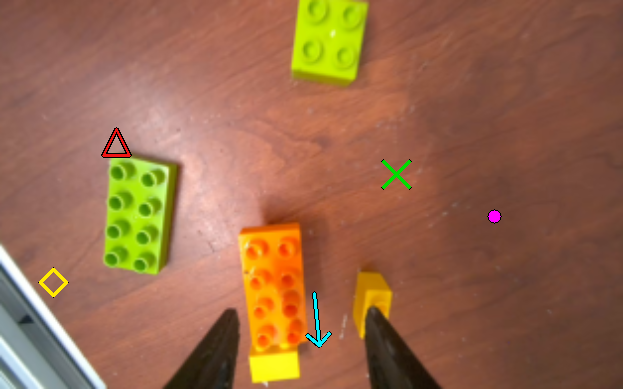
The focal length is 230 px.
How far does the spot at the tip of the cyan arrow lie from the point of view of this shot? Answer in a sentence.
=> The picture puts the spot at the tip of the cyan arrow at a depth of 17.0 centimeters.
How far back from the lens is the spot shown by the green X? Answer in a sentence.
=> Along the camera's viewing axis, the spot shown by the green X is 14.7 centimeters out.
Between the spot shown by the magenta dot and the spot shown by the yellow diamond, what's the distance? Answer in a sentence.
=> The Euclidean distance from the spot shown by the magenta dot to the spot shown by the yellow diamond measures 29.0 centimeters.
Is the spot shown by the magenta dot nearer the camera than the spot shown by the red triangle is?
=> No
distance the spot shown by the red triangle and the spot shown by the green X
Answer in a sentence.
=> Measured in 3D, the distance from the spot shown by the red triangle to the spot shown by the green X is 16.7 centimeters.
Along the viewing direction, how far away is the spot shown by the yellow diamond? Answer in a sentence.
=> The depth of the spot shown by the yellow diamond is 14.7 centimeters.
